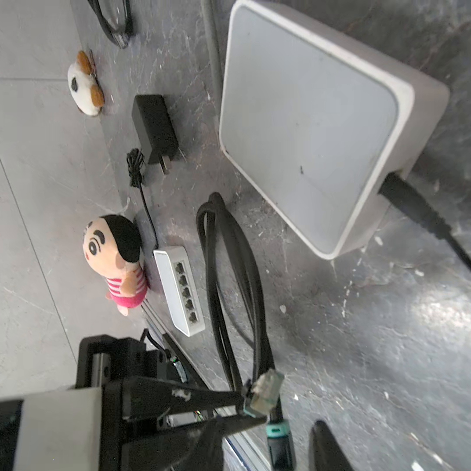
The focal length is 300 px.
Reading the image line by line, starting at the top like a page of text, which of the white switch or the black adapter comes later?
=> the white switch
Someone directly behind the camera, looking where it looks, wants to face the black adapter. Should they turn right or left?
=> left
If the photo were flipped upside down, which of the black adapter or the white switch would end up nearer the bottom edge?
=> the black adapter
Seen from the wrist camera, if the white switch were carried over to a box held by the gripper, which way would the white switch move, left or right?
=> right
